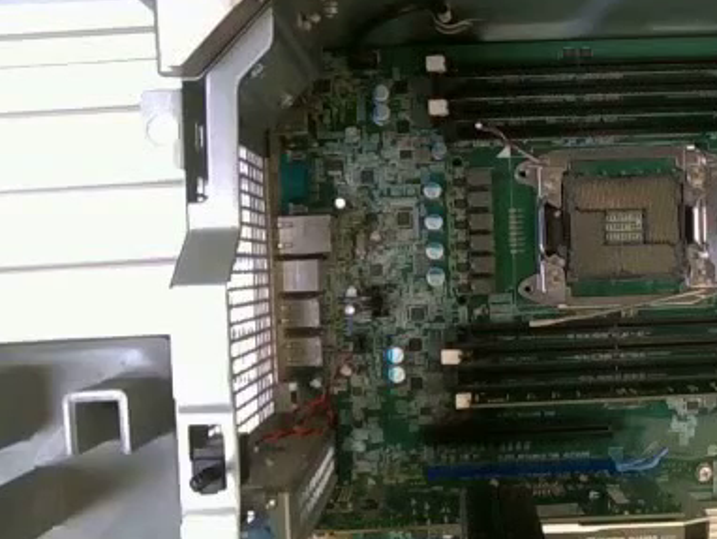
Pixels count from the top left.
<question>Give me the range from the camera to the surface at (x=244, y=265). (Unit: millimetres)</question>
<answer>250 millimetres</answer>
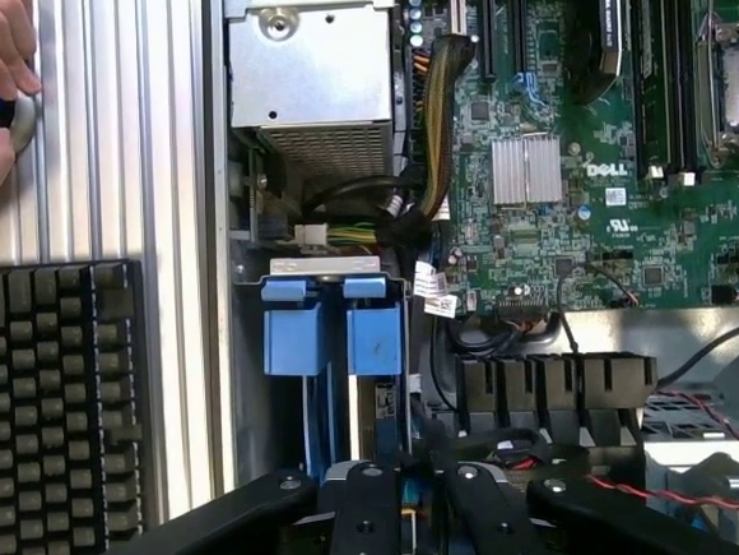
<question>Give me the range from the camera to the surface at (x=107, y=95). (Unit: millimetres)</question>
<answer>376 millimetres</answer>
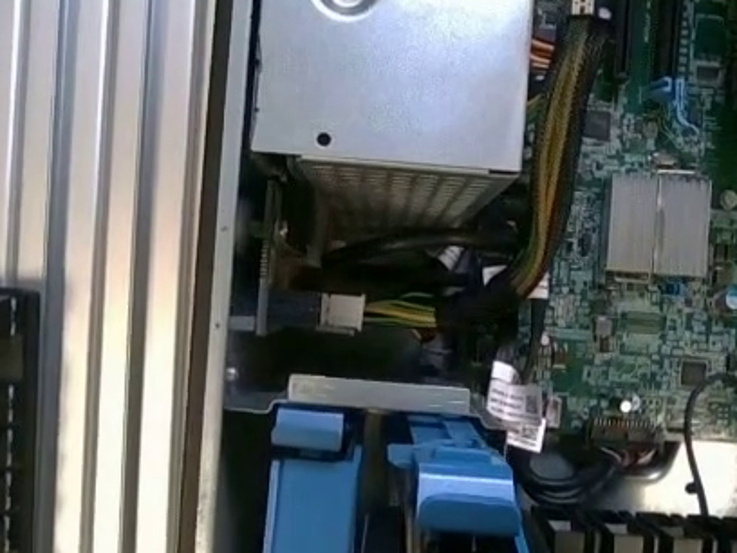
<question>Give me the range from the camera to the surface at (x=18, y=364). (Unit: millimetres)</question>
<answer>313 millimetres</answer>
